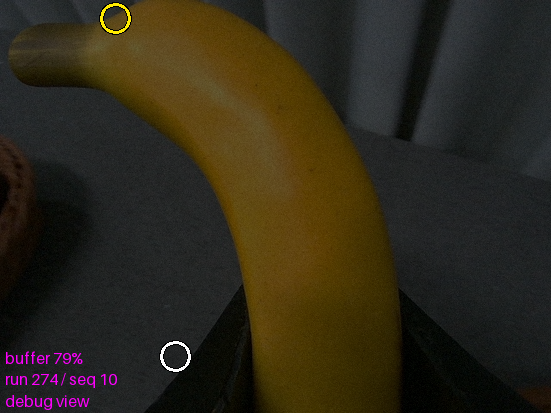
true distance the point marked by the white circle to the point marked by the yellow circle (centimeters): 25.7
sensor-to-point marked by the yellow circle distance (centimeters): 8.3
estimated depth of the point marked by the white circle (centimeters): 27.6
